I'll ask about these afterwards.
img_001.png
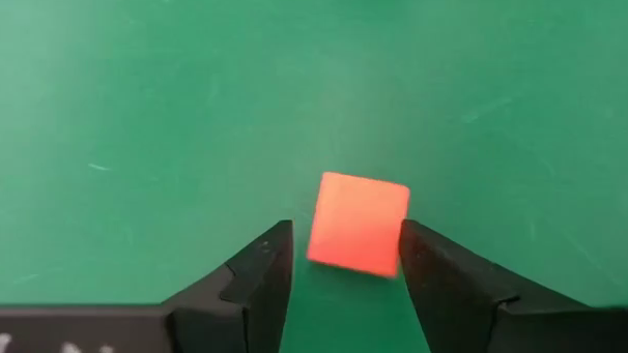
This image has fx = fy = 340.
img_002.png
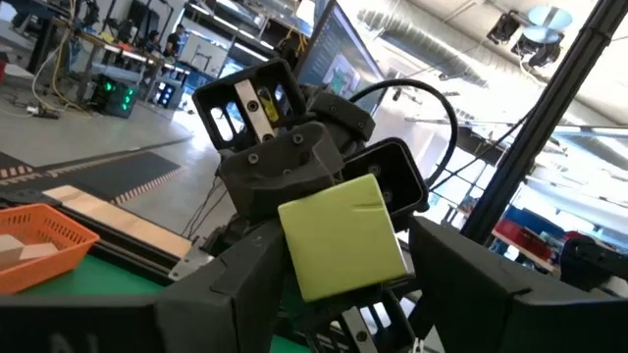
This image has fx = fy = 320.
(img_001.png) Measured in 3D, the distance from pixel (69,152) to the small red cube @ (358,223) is five inches.
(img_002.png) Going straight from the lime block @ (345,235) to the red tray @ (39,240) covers twenty-three inches.
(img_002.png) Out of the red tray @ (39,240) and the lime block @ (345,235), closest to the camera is the lime block.
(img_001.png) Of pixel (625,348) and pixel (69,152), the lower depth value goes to pixel (625,348).
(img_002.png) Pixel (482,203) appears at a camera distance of twenty-one inches.
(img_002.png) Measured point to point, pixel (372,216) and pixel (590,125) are one hundred seventy-three inches apart.
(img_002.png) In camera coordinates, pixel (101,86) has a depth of one hundred fifty-nine inches.
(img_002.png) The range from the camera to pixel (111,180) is one hundred two inches.
